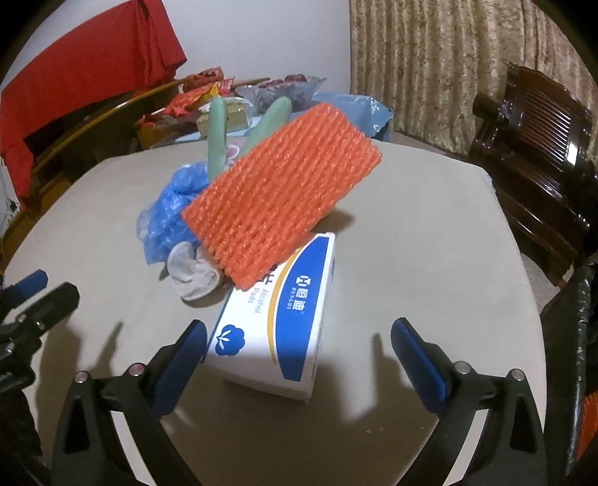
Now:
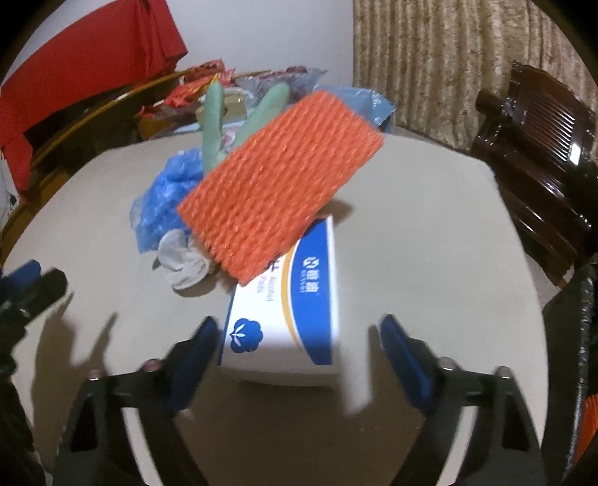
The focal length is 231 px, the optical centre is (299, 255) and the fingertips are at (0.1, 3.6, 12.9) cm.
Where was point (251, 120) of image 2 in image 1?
[254, 132]
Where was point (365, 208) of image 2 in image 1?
[365, 217]
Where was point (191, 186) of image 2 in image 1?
[197, 196]
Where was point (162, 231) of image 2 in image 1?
[170, 243]
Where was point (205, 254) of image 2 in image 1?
[212, 263]
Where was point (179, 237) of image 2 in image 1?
[188, 250]
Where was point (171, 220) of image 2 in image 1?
[179, 233]
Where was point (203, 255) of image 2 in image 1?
[211, 266]
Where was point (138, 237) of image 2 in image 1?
[146, 249]
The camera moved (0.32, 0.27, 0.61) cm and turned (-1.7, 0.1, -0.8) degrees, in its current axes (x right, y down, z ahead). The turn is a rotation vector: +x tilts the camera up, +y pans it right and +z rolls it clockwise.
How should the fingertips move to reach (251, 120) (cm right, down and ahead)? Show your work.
Match in image 1: (254, 132)
Lens distortion: too large to triangulate
Depth by eye ≈ 14.0 cm
Right of the camera ≈ -3.4 cm
Down from the camera ≈ -9.5 cm
From the fingertips = (right, down, depth) − fingertips = (-3.4, -9.5, 14.0) − (0.1, 3.6, 12.9) = (-3.5, -13.1, 1.1) cm
Between the fingers? no
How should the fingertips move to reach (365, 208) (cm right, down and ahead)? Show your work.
Match in image 1: (365, 217)
Lens distortion: small
With the camera's turn undone = (365, 217) rotated by (1.7, -0.1, 0.8) degrees = (365, 211)
Disparity in y = 211 − 208 = 3 px, too small to triangulate
Depth by eye ≈ 19.9 cm
Right of the camera ≈ 6.0 cm
Down from the camera ≈ -4.2 cm
From the fingertips = (right, down, depth) − fingertips = (6.0, -4.2, 19.9) − (0.1, 3.6, 12.9) = (5.9, -7.8, 7.0) cm
Between the fingers? no
